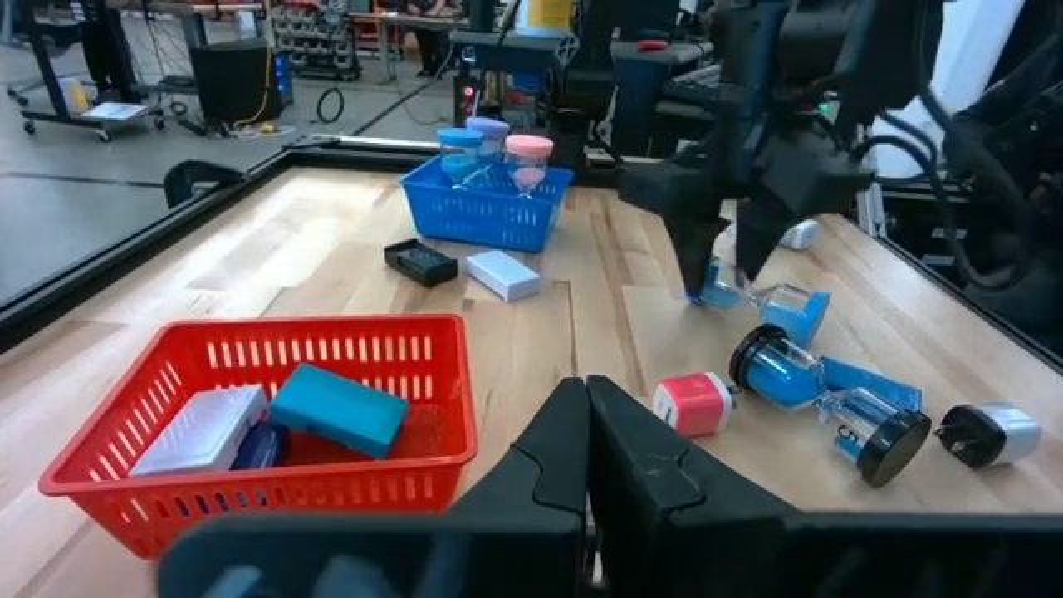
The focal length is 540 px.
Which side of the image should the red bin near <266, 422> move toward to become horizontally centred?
Right
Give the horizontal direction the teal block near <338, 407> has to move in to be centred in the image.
Right
